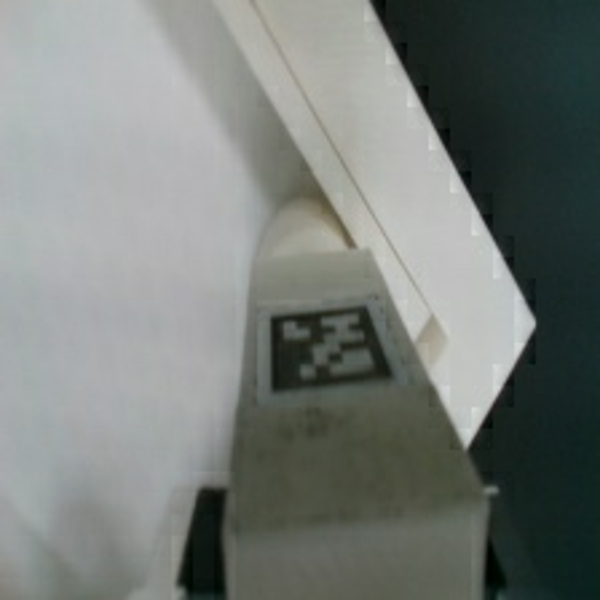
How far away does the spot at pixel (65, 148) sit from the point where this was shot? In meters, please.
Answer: 0.13 meters
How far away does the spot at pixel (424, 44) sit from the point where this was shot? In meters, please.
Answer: 0.14 meters
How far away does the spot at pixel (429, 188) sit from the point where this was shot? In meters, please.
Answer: 0.12 meters
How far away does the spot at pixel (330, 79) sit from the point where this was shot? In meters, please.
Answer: 0.11 meters
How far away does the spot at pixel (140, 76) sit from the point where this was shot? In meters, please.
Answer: 0.13 meters
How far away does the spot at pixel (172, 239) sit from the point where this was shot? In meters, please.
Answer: 0.14 meters
